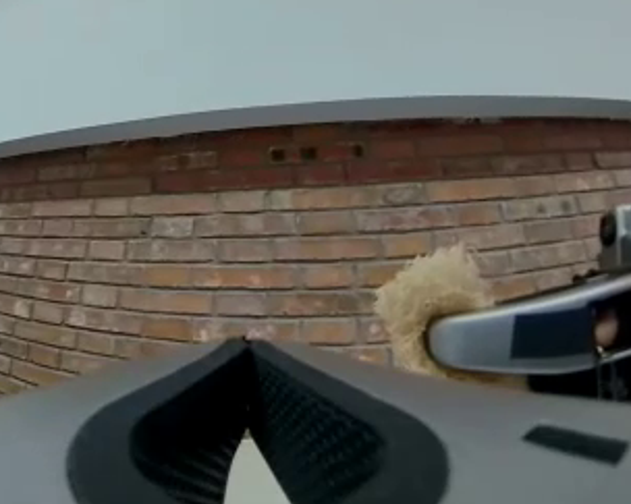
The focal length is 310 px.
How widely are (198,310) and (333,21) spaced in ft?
2.51

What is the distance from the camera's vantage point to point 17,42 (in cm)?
62.3

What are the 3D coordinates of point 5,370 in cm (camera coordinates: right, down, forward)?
(-85.8, 40.4, 63.6)

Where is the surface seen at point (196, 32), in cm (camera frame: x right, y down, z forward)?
(-28.7, -55.9, 63.0)

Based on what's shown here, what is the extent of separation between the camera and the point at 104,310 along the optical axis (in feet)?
2.21

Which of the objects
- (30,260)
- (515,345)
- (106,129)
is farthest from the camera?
(30,260)

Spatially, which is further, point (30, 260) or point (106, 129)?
point (30, 260)

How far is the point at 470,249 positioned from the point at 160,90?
0.81 metres

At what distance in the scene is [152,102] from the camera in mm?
599

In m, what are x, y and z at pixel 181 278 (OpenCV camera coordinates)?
(-0.307, 0.071, 0.693)

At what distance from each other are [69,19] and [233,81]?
71.6 centimetres

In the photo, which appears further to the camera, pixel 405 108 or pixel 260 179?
pixel 260 179

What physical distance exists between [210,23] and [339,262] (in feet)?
2.24

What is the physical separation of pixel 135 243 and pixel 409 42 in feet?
2.73

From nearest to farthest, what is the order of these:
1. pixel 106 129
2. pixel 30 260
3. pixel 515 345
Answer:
pixel 515 345
pixel 106 129
pixel 30 260

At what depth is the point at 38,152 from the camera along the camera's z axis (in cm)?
72.3

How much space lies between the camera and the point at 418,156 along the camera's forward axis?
74.8cm

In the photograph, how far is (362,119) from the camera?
27.17 inches

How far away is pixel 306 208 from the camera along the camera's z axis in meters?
0.72

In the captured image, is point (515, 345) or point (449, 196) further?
point (449, 196)

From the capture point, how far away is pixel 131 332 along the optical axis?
2.202ft

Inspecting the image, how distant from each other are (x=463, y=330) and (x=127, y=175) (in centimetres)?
83.8

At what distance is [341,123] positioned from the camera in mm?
754
